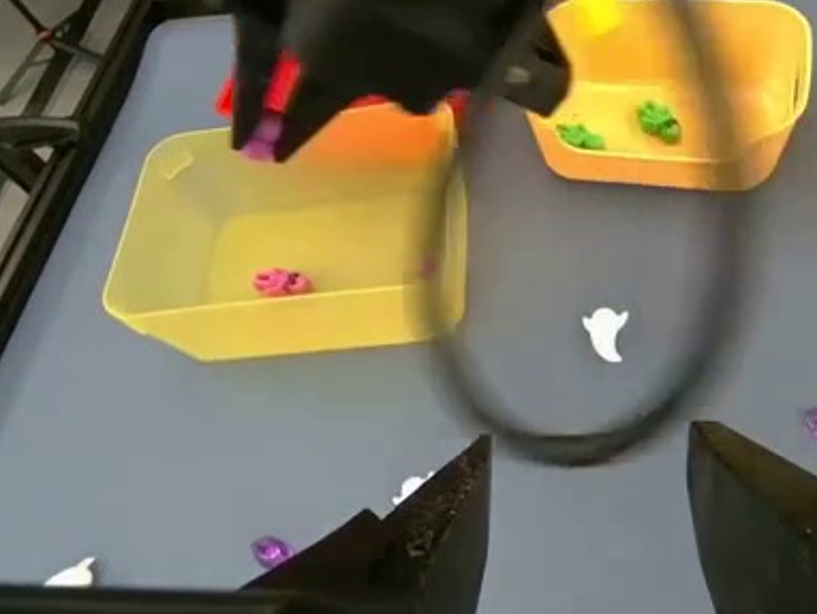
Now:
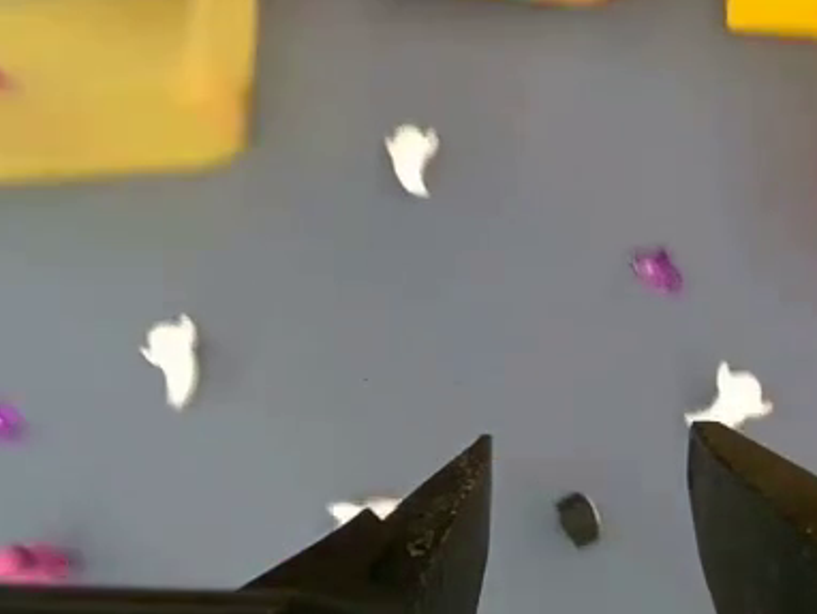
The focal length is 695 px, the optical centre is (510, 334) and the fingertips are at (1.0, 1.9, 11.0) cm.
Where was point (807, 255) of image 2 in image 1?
out of view
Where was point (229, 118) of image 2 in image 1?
[454, 303]
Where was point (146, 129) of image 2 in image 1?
[398, 317]
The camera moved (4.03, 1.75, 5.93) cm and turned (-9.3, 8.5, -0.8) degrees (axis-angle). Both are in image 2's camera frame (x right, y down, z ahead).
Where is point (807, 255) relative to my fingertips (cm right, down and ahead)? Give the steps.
In image 1: out of view, so can't triangulate
Depth by eye ≈ 29.4 cm
Right of the camera = (x - centre x) · depth / focal length = (807 - 510) · 29.4 / 695 = 12.6 cm
Down from the camera = (y - centre y) · depth / focal length = (255 - 334) · 29.4 / 695 = -3.3 cm
From the fingertips = (right, down, depth) - fingertips = (12.6, -3.3, 29.4) - (1.0, 1.9, 11.0) = (11.6, -5.2, 18.4) cm
Between the fingers? no
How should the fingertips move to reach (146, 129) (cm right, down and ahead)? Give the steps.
In image 1: (398, 317)
Lens distortion: small
Corrected for the turn = (398, 317) rotated by (9.3, -8.5, 0.8) degrees = (287, 197)
Shift in x = 287 - 146 = 141 px
Pixels from centre = 287 - 510 = -223 px
Depth = (focal length · move right - pixels from centre · move ahead) / shift = (695 · 4.03 - (-223) · 5.93) / 141 = (2800.85 - (-1322.39)) / 141 = 4123.24 / 141 = 29.2 cm
Right of the camera ≈ -15.5 cm
Down from the camera ≈ -8.7 cm
From the fingertips = (right, down, depth) - fingertips = (-15.5, -8.7, 29.2) - (1.0, 1.9, 11.0) = (-16.5, -10.6, 18.2) cm
Between the fingers? no
